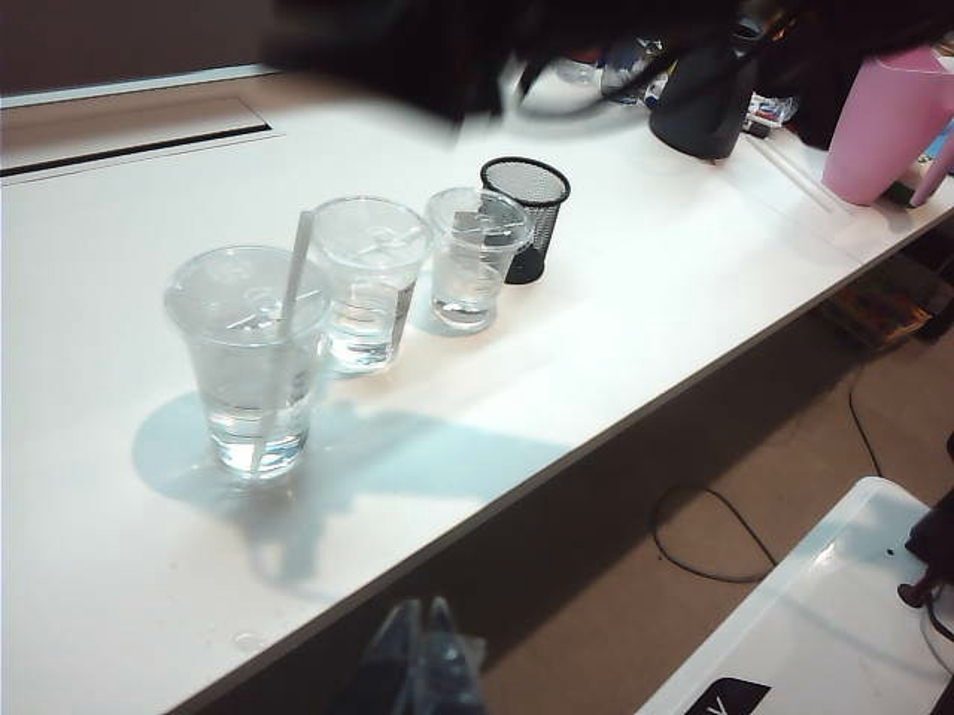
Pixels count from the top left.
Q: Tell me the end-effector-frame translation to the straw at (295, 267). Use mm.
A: left 119mm, down 80mm, forward 343mm
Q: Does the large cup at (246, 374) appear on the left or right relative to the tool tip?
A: left
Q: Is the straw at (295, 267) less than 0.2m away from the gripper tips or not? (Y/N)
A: N
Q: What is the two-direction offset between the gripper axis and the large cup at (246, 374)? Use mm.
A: left 144mm, down 132mm
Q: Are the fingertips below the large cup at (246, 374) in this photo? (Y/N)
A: Y
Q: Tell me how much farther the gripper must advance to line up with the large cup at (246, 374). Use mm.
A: 295mm
